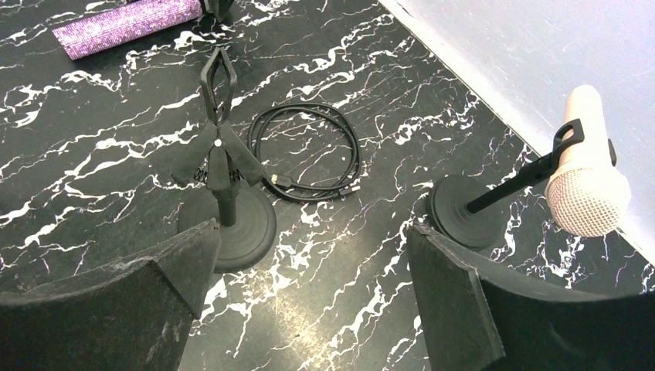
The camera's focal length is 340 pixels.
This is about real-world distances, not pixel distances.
The Euclidean distance from pixel (268, 69) to pixel (500, 349) measures 49.1 centimeters.
Pixel (268, 69) lies at roughly 49.6 centimeters from the camera.
From the lens, pixel (382, 243) is about 43.0 centimeters away.
Pixel (242, 231) appears at a camera distance of 37.9 centimeters.
The scene depth at pixel (366, 335) is 38.0 centimeters.
Between pixel (115, 218) and pixel (216, 242), the nearer to the camera turns out to be pixel (216, 242).
Pixel (115, 218) and pixel (216, 242) are 28.3 centimeters apart.
In camera coordinates, pixel (500, 349) has a depth of 7.1 centimeters.
